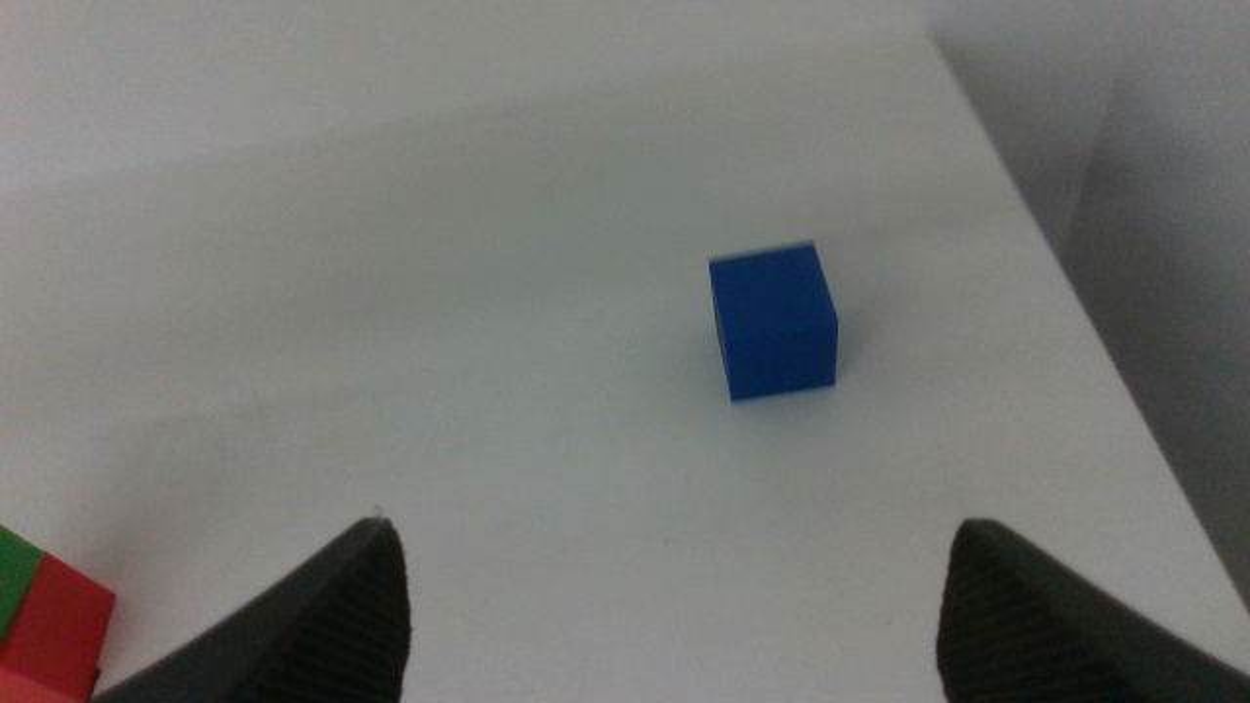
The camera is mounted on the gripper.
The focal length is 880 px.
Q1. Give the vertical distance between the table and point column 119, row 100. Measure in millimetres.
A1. 40

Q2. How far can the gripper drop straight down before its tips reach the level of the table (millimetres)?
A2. 239

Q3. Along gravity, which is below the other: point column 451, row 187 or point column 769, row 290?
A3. point column 451, row 187

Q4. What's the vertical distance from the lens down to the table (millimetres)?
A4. 352

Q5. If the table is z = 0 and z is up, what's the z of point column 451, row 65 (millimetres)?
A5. 23

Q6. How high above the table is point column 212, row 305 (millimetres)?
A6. 0

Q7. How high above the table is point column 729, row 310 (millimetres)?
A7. 56

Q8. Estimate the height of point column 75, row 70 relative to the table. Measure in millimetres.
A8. 66

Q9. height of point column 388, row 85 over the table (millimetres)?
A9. 17

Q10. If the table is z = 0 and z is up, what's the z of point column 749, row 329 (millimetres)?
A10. 57

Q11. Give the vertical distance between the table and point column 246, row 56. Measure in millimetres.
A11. 54

